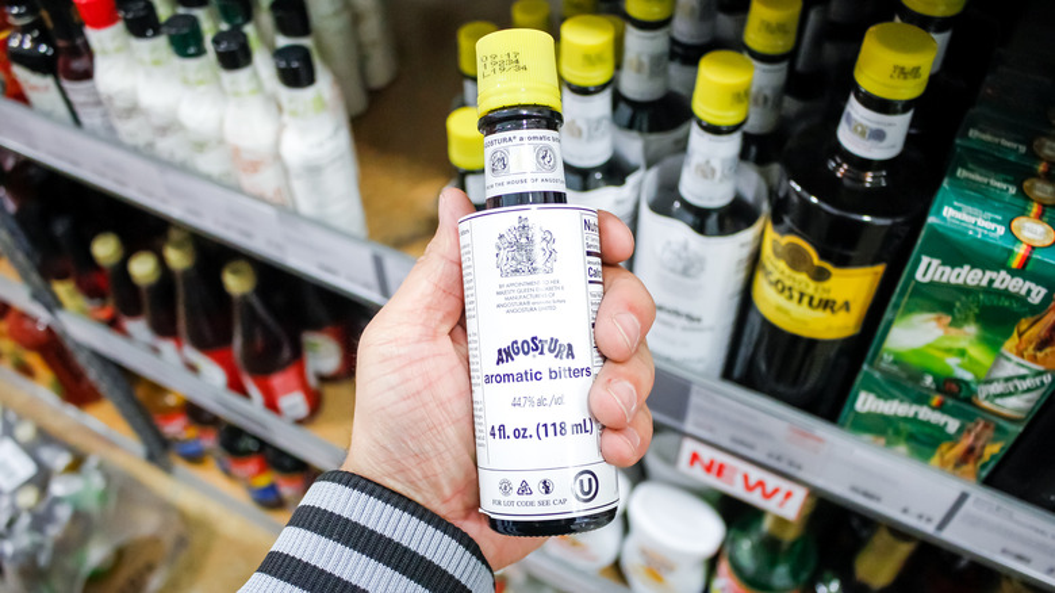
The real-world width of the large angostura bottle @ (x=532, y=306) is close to 0.038 m.
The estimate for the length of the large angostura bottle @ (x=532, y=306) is 0.149 m.
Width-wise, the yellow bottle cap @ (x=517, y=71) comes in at 0.023 m.
